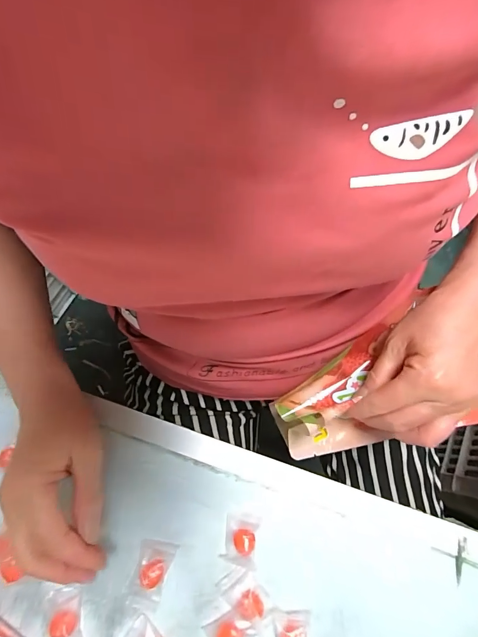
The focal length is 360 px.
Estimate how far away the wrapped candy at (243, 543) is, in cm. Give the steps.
Edges: (244, 513), (237, 565)
True span ≈ 4.6 cm
Span in pixels = √((244 - 237)² + (565 - 513)²) = 52 px
Depth = focal length × true span / span in pixels = 360 × 4.6 / 52 = 31.8 cm
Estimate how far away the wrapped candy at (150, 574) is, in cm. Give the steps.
Edges: (161, 541), (138, 605)
True span ≈ 5.9 cm
Span in pixels = √((161 - 138)² + (605 - 541)²) = 68 px
Depth = focal length × true span / span in pixels = 360 × 5.9 / 68 = 31.2 cm
